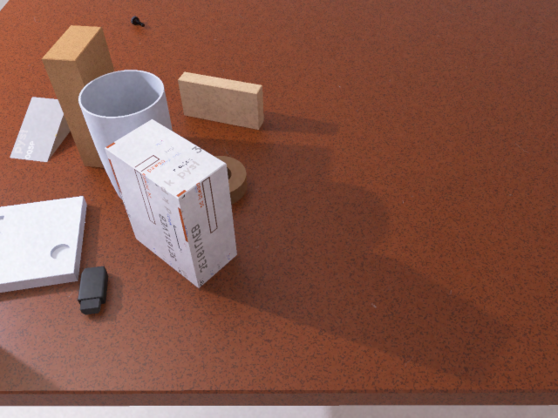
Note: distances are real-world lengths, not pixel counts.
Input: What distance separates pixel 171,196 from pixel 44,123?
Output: 330 mm
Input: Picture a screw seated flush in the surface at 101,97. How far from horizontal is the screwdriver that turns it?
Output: 0 degrees
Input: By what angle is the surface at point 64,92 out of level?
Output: 90 degrees
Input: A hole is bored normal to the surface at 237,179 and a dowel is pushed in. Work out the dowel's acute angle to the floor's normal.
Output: 1 degree
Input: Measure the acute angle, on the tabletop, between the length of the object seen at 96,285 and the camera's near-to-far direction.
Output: 8 degrees
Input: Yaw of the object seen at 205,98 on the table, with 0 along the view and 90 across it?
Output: 71 degrees
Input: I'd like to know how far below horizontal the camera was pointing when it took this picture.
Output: 47 degrees
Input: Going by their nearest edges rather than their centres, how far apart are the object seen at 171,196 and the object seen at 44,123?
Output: 183 mm
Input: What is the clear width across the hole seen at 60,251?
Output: 20 mm
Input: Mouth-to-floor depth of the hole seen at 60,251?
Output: 5 mm
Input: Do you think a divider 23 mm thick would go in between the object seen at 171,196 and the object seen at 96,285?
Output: yes
